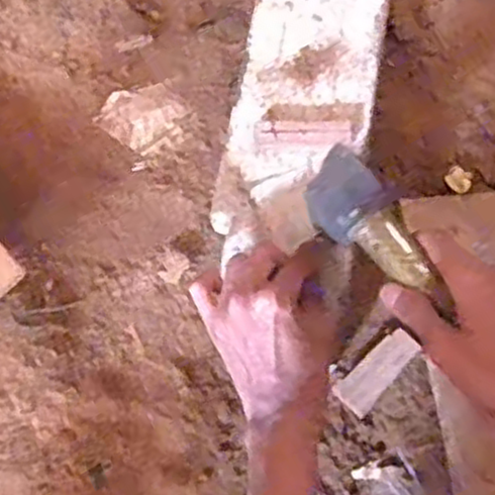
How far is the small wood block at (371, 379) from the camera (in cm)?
59.8
